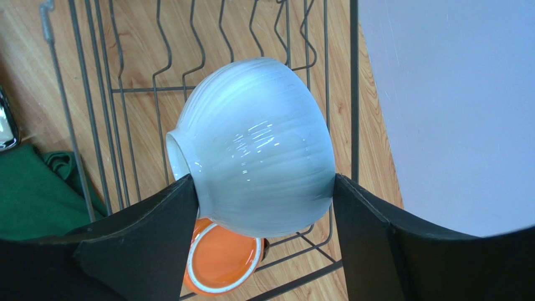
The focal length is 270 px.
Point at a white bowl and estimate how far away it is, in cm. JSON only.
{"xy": [258, 147], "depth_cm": 12.6}
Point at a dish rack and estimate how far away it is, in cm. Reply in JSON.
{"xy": [119, 125], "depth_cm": 28.2}
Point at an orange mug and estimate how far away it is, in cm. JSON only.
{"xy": [223, 260], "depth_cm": 23.8}
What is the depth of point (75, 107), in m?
0.261
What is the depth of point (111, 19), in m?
0.265
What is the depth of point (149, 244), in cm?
8.7
